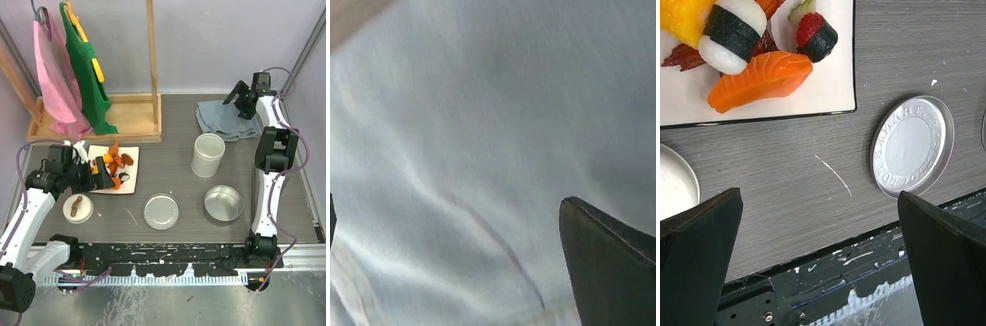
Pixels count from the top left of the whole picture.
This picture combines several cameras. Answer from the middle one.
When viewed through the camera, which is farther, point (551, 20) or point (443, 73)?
point (443, 73)

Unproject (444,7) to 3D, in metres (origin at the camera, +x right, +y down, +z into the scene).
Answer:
(-0.021, -0.067, 0.172)

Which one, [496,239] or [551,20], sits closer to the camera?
[551,20]

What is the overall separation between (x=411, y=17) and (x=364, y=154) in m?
0.067

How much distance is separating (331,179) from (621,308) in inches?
6.11

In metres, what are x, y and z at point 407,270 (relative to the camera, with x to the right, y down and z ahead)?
(-0.043, 0.055, 0.203)

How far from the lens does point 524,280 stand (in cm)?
18.0

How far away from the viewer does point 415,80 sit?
0.178 m

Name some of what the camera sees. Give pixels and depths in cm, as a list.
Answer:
- light blue cloth (539, 89): 15.2 cm

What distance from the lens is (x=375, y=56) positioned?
18.6cm

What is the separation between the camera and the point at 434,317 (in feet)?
0.664

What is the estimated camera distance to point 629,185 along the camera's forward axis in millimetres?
148

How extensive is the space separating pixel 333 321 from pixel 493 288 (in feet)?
0.364

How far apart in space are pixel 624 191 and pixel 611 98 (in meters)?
0.034

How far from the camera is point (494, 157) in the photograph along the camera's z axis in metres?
0.166

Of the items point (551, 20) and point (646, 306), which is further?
point (551, 20)

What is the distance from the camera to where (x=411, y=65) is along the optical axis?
17.9 centimetres

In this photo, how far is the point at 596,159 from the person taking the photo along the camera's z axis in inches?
5.96
